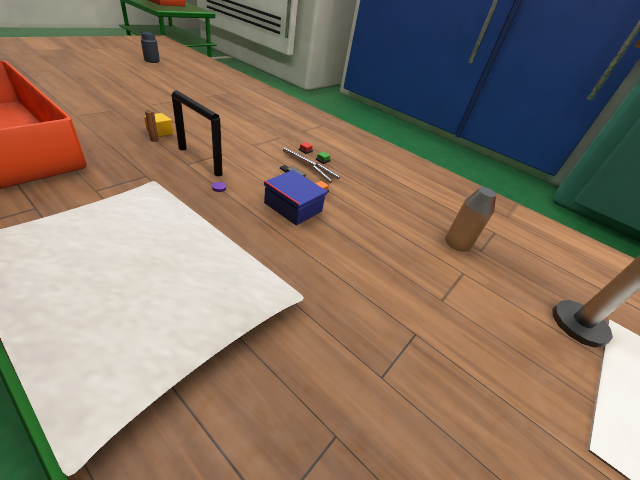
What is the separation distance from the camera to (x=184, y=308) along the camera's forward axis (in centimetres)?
52.5

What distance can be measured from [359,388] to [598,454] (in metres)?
0.370

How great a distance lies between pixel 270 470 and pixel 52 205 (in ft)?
2.338

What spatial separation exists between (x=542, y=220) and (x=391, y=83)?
3121 millimetres

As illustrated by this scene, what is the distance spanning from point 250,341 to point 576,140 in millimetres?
3374

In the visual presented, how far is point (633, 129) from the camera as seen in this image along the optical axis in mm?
2184

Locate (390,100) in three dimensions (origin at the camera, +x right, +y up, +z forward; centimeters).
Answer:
(81.0, 160.2, 372.0)

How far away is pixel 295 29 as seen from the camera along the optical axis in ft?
12.502

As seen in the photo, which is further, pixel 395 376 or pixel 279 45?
pixel 279 45

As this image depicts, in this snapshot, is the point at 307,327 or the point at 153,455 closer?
the point at 153,455

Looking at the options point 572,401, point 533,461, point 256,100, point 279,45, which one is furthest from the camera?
point 279,45

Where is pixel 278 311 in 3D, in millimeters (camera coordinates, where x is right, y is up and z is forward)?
(-72, -124, 561)

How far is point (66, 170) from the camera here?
2.642 ft

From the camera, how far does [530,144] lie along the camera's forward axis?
9.861 ft

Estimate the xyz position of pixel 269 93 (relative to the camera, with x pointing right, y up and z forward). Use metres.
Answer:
(-0.234, 0.679, 1.501)

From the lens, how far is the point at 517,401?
54.0cm

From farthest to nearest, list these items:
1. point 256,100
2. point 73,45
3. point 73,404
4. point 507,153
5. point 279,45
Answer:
point 279,45
point 507,153
point 73,45
point 256,100
point 73,404

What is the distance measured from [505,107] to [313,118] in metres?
2.523

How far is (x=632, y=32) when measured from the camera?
2211 millimetres

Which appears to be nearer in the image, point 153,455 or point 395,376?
point 153,455

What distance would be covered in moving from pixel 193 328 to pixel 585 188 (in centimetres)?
303.8

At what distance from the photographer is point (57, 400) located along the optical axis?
40.9cm

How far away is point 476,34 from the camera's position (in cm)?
293.0
